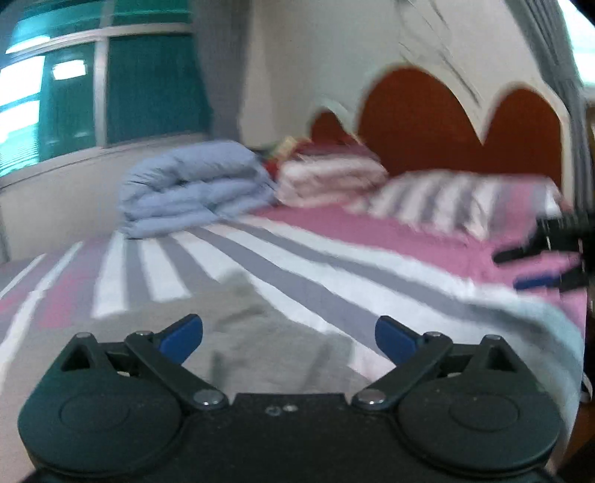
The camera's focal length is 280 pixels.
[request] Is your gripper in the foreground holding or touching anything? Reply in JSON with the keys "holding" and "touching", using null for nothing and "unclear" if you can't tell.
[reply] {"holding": null, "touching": "unclear"}
[request] Relative to the spot located at (257, 338), how far back does the striped pillow located at (457, 200) sit (centimeters)? Roughly is fine. Write numbers in words.
[reply] thirty-three centimetres
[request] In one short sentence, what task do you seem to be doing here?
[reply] I seem to be handling a grey piece of fabric on a bed, perhaps to fold or tidy it.
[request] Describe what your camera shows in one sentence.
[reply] A bed with striped bedding, folded quilts and a reddish-brown scalloped headboard stands by a window, with a grey cloth lying beyond my open black gripper with blue pads and part of another gripper at the right edge.
